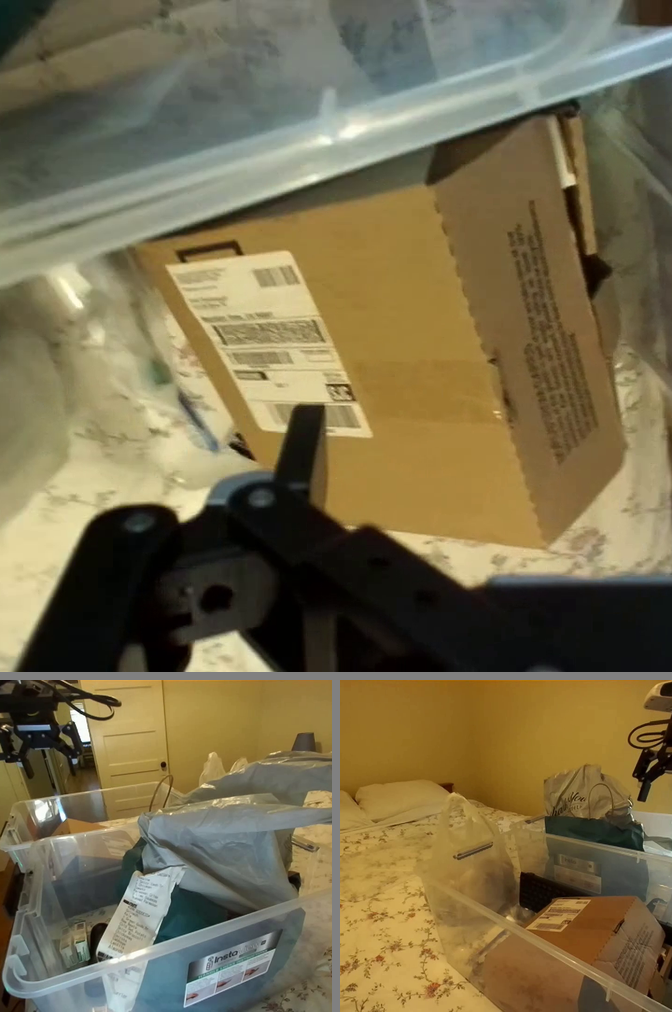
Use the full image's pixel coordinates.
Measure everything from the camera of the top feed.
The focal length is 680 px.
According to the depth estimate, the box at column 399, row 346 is seventeen inches from the camera.
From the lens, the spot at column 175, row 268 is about nineteen inches away.
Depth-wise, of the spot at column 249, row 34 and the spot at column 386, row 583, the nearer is the spot at column 386, row 583.
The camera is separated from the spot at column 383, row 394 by eighteen inches.
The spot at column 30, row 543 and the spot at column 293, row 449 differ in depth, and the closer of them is the spot at column 293, row 449.
